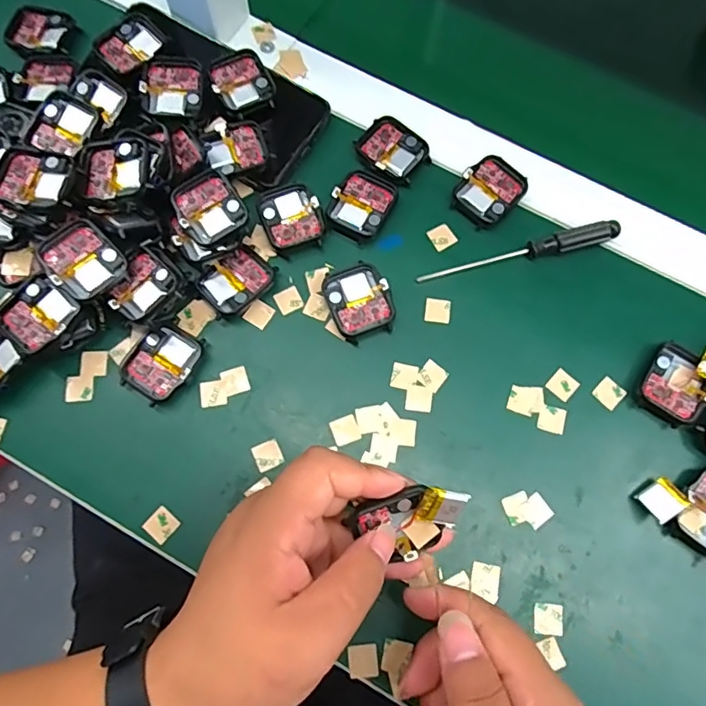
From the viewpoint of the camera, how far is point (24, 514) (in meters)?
0.965

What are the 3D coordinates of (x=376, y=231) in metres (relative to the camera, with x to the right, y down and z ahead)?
(0.015, -0.079, 0.339)

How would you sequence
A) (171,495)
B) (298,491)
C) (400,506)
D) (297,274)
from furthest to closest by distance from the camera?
(297,274), (171,495), (400,506), (298,491)

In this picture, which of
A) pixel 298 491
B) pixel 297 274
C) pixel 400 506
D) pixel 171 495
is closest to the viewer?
pixel 298 491

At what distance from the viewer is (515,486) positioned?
0.303 metres

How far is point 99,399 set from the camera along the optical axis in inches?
12.38

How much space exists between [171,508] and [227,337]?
4.16 inches

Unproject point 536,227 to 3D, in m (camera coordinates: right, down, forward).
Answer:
(0.119, -0.081, 0.340)

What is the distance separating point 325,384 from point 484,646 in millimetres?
159

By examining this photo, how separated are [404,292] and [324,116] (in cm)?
13.4

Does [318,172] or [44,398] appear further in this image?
[318,172]

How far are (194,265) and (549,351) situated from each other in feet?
0.738

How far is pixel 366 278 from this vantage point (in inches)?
12.86

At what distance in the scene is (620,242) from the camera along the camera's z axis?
336 mm

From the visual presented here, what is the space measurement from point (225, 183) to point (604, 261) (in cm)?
24.3

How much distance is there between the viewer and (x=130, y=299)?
303 mm

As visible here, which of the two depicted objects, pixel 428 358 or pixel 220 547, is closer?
pixel 220 547

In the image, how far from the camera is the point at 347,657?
0.911ft

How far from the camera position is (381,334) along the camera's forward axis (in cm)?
32.5

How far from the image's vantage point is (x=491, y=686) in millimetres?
208

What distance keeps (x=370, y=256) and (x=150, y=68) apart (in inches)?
7.33

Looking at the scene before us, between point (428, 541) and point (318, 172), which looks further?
point (318, 172)

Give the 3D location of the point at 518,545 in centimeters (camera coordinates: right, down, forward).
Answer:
(9.3, 10.9, 29.5)
